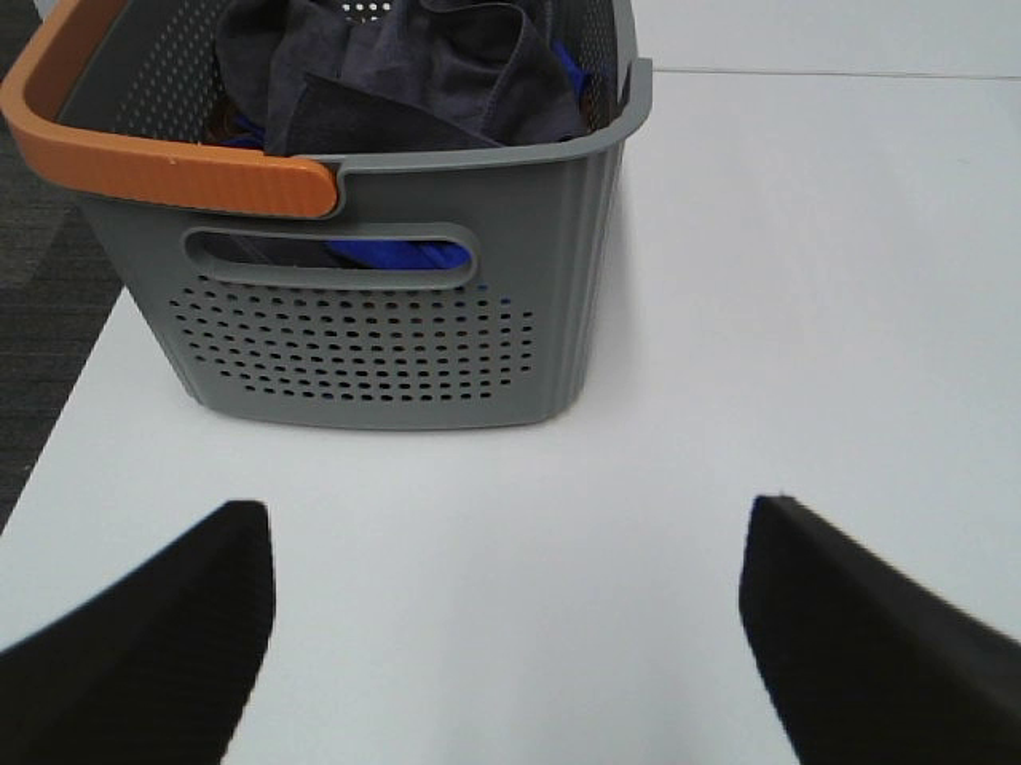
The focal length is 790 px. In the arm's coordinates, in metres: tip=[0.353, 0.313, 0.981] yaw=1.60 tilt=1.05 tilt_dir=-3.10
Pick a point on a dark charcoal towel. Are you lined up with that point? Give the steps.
Dark charcoal towel: pixel (401, 72)
Going straight down, the gripper lands: below the image
Offset right in the image ≈ -0.064 m
Offset up in the image ≈ 0.396 m
Image right, in the arm's axes = (cos(yaw), sin(yaw)) = (cos(1.60), sin(1.60)) = (-0.029, 1.000)
Image up, in the arm's axes = (-sin(yaw), cos(yaw)) = (-1.000, -0.029)
Move = offset right × image right + offset up × image up = -0.064 × (-0.029, 1.000) + 0.396 × (-1.000, -0.029) = (-0.394, -0.075) m
Target = tip + move = (0.353, 0.313) + (-0.394, -0.075) = (-0.041, 0.238) m
Length of the move = √((-0.394)² + (-0.075)²) = 0.401 m
Lined up (within 0.02 m)? 0.401 ≥ 0.02, so no
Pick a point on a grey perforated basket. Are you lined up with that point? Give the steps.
Grey perforated basket: pixel (385, 341)
Going straight down, the gripper lands: below the image
Offset right in the image ≈ -0.056 m
Offset up in the image ≈ 0.184 m
Image right, in the arm's axes = (cos(yaw), sin(yaw)) = (cos(1.60), sin(1.60)) = (-0.029, 1.000)
Image up, in the arm's axes = (-sin(yaw), cos(yaw)) = (-1.000, -0.029)
Move = offset right × image right + offset up × image up = -0.056 × (-0.029, 1.000) + 0.184 × (-1.000, -0.029) = (-0.182, -0.061) m
Target = tip + move = (0.353, 0.313) + (-0.182, -0.061) = (0.171, 0.252) m
Length of the move = √((-0.182)² + (-0.061)²) = 0.192 m
Lined up (within 0.02 m)? 0.192 ≥ 0.02, so no
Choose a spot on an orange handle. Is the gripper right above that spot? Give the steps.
Orange handle: pixel (152, 160)
Going straight down, the gripper lands: below the image
Offset right in the image ≈ -0.127 m
Offset up in the image ≈ 0.182 m
Image right, in the arm's axes = (cos(yaw), sin(yaw)) = (cos(1.60), sin(1.60)) = (-0.029, 1.000)
Image up, in the arm's axes = (-sin(yaw), cos(yaw)) = (-1.000, -0.029)
Move = offset right × image right + offset up × image up = -0.127 × (-0.029, 1.000) + 0.182 × (-1.000, -0.029) = (-0.178, -0.132) m
Target = tip + move = (0.353, 0.313) + (-0.178, -0.132) = (0.175, 0.181) m
Length of the move = √((-0.178)² + (-0.132)²) = 0.222 m
Lined up (within 0.02 m)? 0.222 ≥ 0.02, so no
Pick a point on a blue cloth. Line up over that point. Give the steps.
Blue cloth: pixel (401, 254)
Going straight down, the gripper lands: below the image
Offset right in the image ≈ -0.057 m
Offset up in the image ≈ 0.266 m
Image right, in the arm's axes = (cos(yaw), sin(yaw)) = (cos(1.60), sin(1.60)) = (-0.029, 1.000)
Image up, in the arm's axes = (-sin(yaw), cos(yaw)) = (-1.000, -0.029)
Move = offset right × image right + offset up × image up = -0.057 × (-0.029, 1.000) + 0.266 × (-1.000, -0.029) = (-0.264, -0.065) m
Target = tip + move = (0.353, 0.313) + (-0.264, -0.065) = (0.089, 0.248) m
Length of the move = √((-0.264)² + (-0.065)²) = 0.272 m
Already lined up (within 0.02 m)? 0.272 ≥ 0.02, so no
